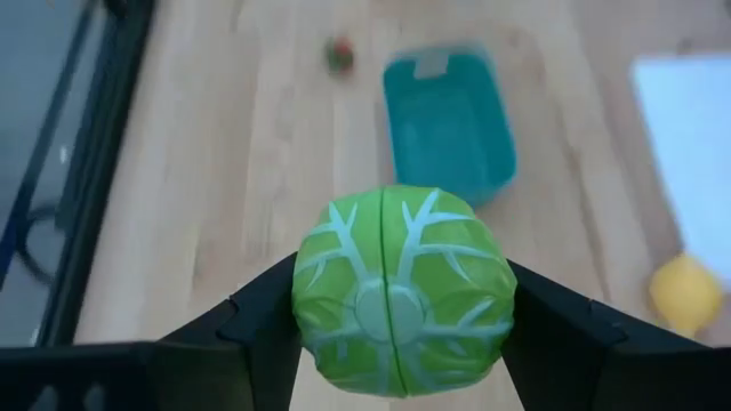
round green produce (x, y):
column 400, row 290
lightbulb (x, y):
No lightbulb in this image.
